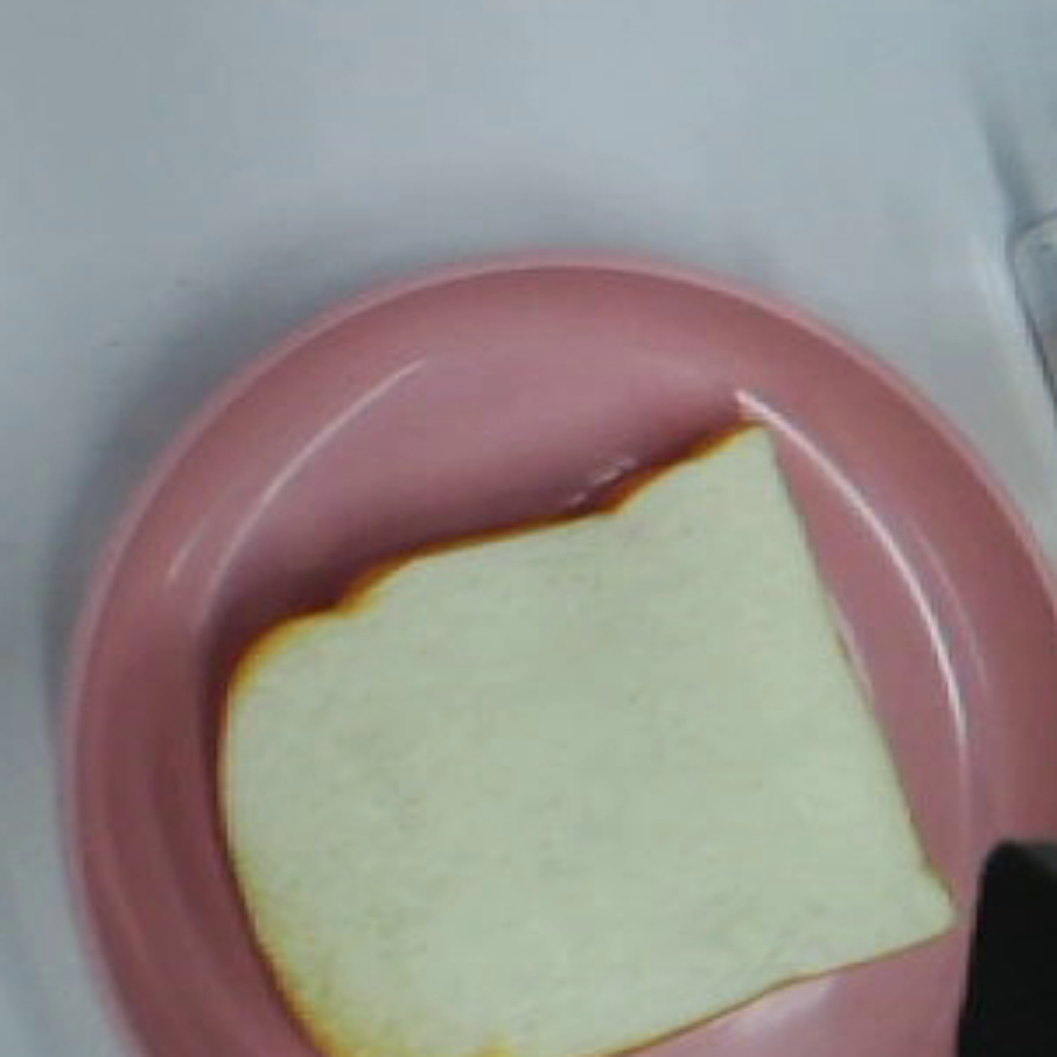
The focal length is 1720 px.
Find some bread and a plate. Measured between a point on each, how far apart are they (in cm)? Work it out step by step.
Bread: at (565, 775), depth ≈ 32.7 cm
Plate: at (306, 428), depth ≈ 33.8 cm
Offset across the image ≈ 8.3 cm
Depth offset = 33.8 − 32.7 = 1.1 cm
Total distance = √(offset across the image² + depth offset²) = √(8.3² + 1.1²) = 8.4 cm
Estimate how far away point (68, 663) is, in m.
0.340
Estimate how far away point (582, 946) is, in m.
0.326
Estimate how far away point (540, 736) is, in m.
0.327
